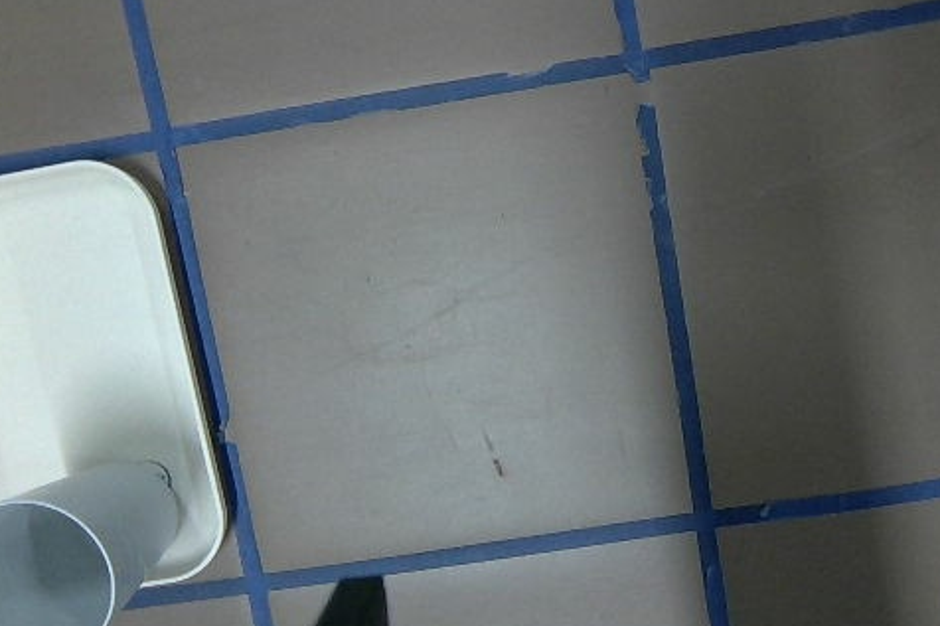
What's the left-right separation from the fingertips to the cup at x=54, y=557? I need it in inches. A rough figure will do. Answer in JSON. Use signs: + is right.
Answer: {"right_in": -11}
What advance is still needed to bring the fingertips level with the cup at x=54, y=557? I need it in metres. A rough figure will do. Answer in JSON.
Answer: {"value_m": 0.28}
